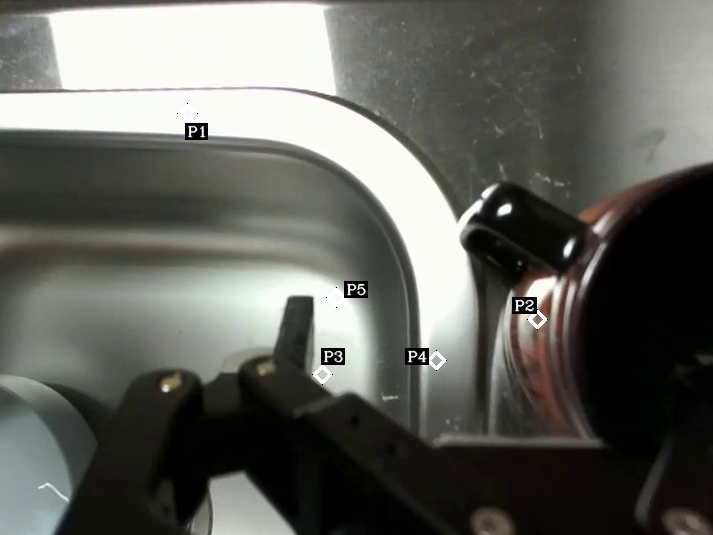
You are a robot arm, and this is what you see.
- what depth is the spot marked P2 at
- about 16.0 cm
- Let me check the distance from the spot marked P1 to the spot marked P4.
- about 16.4 cm
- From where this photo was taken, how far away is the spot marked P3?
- about 37.6 cm
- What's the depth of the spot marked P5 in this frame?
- about 37.3 cm
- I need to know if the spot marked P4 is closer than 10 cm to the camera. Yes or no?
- no
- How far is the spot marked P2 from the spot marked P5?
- about 22.4 cm
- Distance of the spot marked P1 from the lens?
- about 26.0 cm
